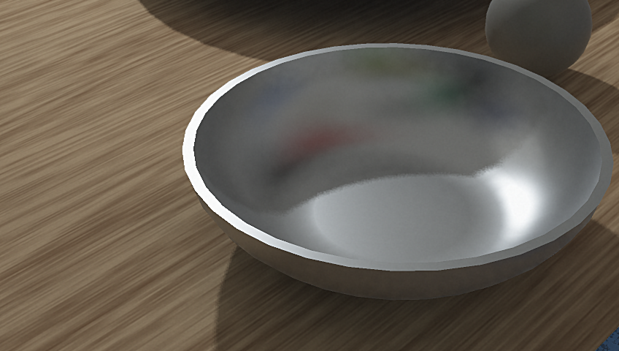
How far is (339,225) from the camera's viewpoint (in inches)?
10.96

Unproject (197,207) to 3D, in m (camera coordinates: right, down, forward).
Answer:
(-0.034, 0.010, 0.294)

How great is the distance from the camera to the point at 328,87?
31.7 centimetres

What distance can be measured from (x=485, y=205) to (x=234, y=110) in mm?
82

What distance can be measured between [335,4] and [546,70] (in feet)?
0.364

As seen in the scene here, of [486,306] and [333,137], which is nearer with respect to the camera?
[486,306]

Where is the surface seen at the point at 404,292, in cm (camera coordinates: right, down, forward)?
(2.3, 2.8, 22.8)

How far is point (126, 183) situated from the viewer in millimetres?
305

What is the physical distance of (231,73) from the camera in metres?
0.367

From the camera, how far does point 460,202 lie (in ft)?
0.942

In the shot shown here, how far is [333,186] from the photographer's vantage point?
29.5 centimetres

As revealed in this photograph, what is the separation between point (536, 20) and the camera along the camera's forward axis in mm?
335

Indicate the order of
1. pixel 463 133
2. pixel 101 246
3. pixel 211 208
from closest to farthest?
pixel 211 208, pixel 101 246, pixel 463 133

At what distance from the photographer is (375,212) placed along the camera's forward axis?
28.4 cm

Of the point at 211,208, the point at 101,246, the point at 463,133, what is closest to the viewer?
the point at 211,208

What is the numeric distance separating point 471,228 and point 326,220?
0.138 ft

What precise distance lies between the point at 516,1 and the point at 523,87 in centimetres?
5.2

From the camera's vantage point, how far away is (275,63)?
1.010 feet

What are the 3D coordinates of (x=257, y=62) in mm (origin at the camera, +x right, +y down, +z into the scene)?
(-20, -44, 375)

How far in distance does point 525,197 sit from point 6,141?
0.175 m

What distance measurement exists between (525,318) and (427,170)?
6.7 cm

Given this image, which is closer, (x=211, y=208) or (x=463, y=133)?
(x=211, y=208)
